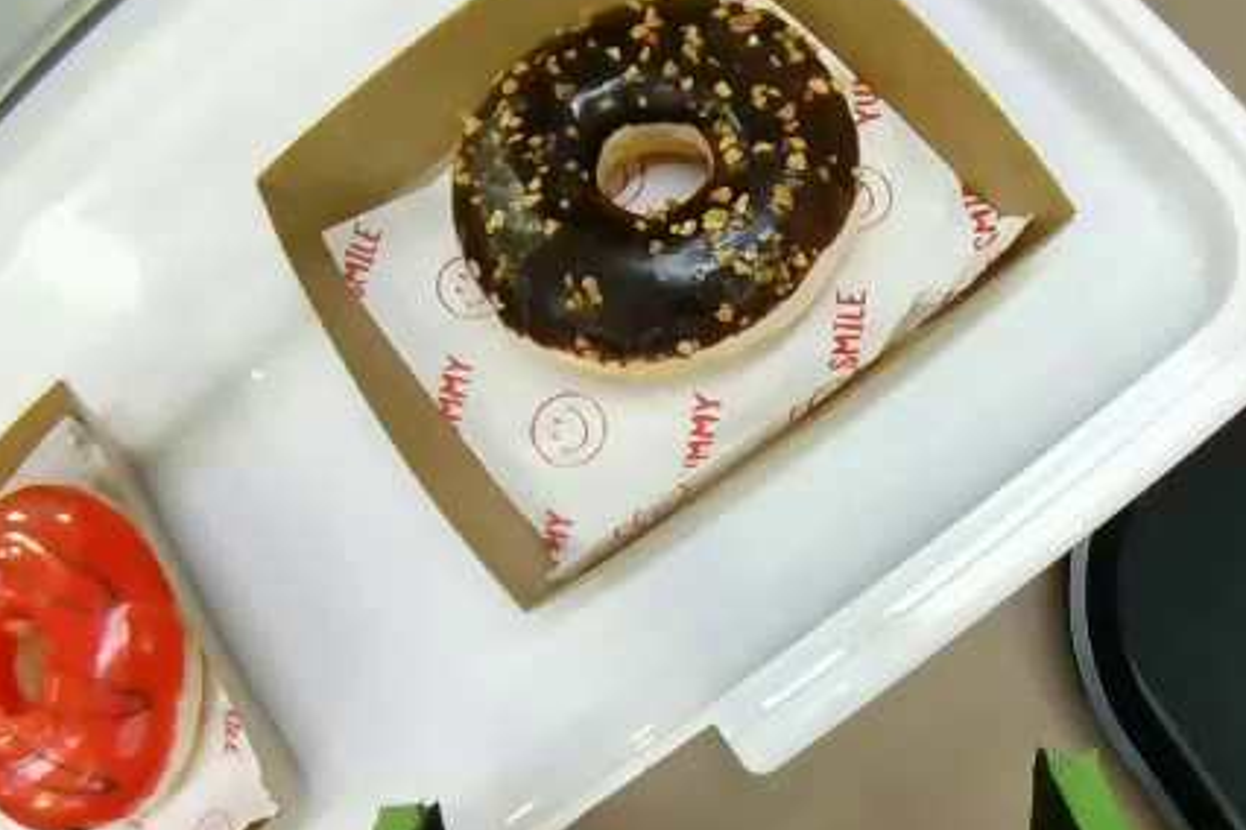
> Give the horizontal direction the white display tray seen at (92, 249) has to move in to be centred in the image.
Right
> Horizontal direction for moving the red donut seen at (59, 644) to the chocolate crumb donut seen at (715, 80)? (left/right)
Right
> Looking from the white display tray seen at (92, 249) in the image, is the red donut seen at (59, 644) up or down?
Down
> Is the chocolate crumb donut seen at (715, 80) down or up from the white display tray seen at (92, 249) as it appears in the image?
Up
